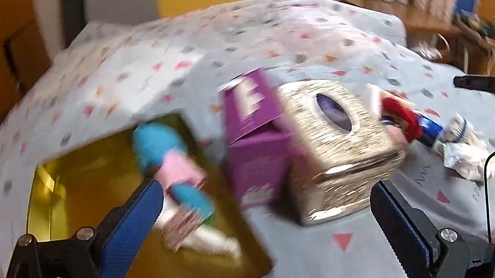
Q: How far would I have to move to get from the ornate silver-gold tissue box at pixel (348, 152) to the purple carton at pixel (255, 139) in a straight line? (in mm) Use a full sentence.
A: The vector from the ornate silver-gold tissue box at pixel (348, 152) to the purple carton at pixel (255, 139) has a length of 94 mm.
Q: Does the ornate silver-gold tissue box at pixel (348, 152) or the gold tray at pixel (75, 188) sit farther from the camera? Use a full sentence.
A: Of the ornate silver-gold tissue box at pixel (348, 152) and the gold tray at pixel (75, 188), the one with the larger depth is the gold tray.
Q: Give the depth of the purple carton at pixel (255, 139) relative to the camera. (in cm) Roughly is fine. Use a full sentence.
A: The purple carton at pixel (255, 139) lies at roughly 23 cm from the camera.
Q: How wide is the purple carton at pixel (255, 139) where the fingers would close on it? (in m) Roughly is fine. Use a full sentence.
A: Measured across, the purple carton at pixel (255, 139) comes to 0.06 m.
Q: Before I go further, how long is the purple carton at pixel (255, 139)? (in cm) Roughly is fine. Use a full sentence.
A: The object referred to as the purple carton at pixel (255, 139) is roughly 16 cm long.
